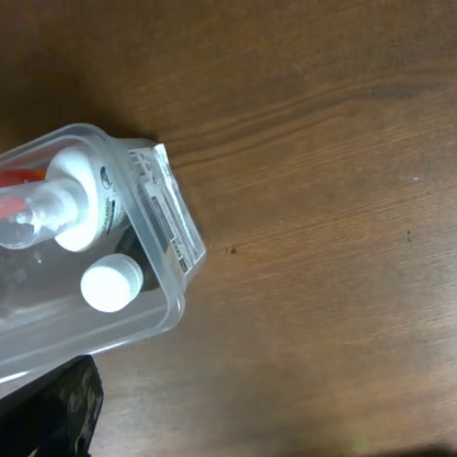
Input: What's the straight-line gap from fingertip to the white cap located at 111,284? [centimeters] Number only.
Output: 16.9
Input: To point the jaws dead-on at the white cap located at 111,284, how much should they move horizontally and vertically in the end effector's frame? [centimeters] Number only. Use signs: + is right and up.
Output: -10.0, -5.5
